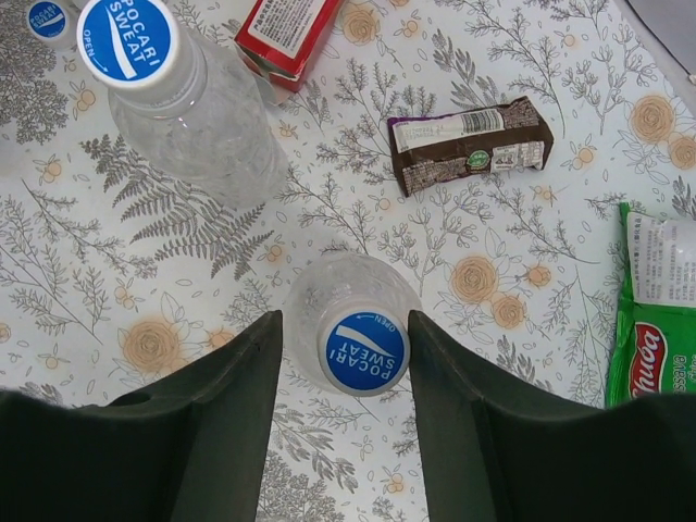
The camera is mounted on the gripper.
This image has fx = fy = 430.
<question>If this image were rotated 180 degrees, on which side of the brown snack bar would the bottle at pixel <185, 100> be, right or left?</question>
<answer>right</answer>
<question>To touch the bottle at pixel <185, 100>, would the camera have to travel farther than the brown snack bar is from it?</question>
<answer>no</answer>
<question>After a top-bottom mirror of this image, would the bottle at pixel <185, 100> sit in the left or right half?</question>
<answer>left</answer>
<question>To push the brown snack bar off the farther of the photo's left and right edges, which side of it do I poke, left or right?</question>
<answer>right</answer>
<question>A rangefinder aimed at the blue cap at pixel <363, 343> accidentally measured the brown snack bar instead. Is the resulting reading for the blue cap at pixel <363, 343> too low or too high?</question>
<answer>too high</answer>
